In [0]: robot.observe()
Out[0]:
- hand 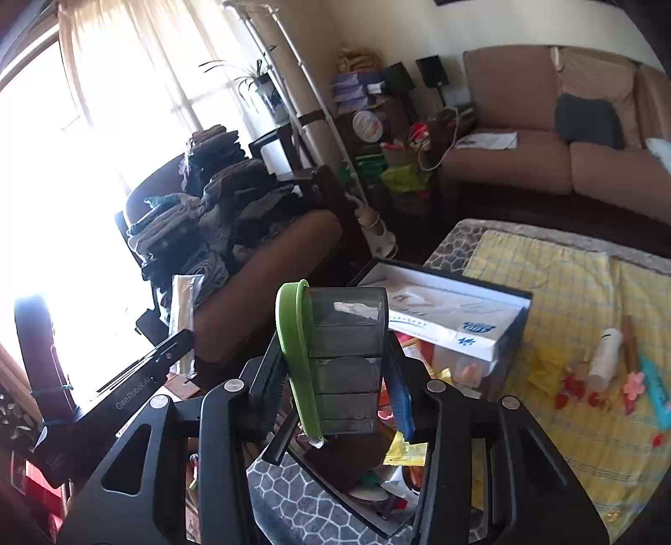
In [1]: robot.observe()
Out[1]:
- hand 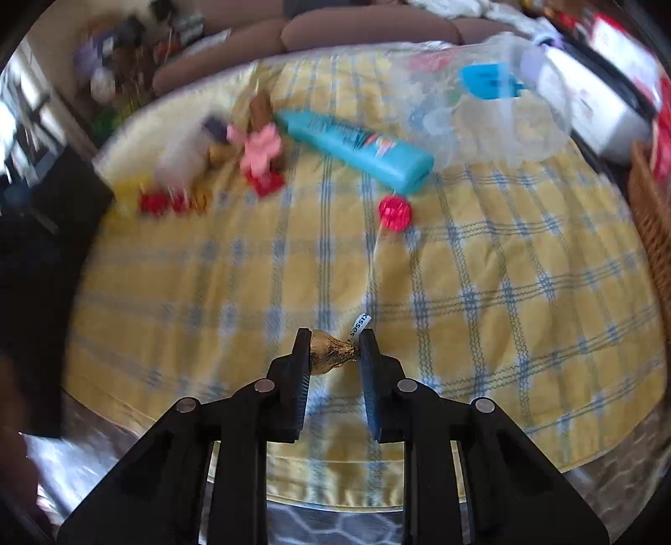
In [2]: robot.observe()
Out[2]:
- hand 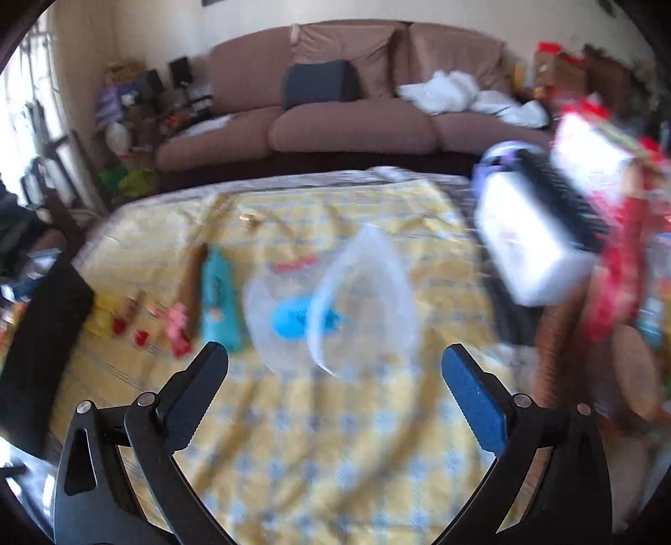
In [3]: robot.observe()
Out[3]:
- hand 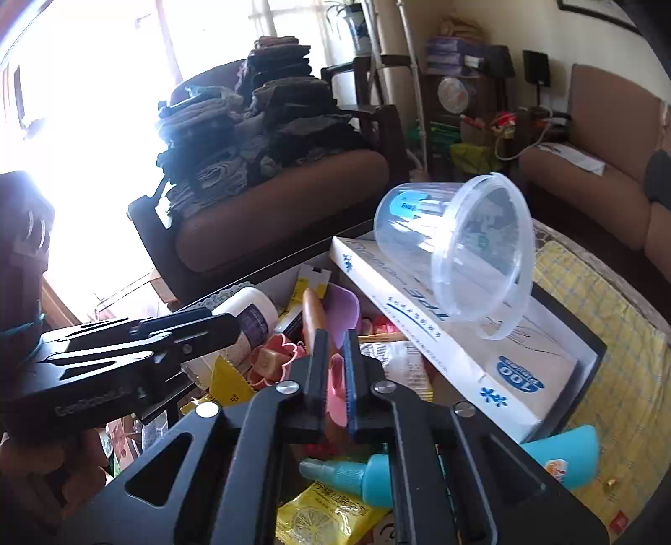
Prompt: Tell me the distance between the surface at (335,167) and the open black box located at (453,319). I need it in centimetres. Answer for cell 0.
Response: 156.2 cm

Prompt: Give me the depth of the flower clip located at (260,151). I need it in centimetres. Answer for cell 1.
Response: 19.5 cm

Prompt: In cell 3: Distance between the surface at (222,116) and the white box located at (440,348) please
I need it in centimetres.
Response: 81.9 cm

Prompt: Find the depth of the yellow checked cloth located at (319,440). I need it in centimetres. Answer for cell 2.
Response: 18.1 cm

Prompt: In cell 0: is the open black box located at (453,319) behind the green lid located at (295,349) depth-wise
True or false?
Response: True

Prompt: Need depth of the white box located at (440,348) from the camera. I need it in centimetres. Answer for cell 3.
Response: 14.8 cm

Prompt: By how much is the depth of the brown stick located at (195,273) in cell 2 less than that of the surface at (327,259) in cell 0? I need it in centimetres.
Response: 66.7 cm

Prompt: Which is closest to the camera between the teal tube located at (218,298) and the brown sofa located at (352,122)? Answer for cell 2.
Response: The teal tube

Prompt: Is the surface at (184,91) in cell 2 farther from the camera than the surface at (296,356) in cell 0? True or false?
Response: True

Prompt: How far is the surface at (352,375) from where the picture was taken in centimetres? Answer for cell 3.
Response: 8.4 cm

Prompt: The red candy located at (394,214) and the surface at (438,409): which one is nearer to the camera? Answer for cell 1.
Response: The surface at (438,409)

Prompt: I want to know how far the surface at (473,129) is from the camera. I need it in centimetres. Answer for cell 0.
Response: 117.9 cm

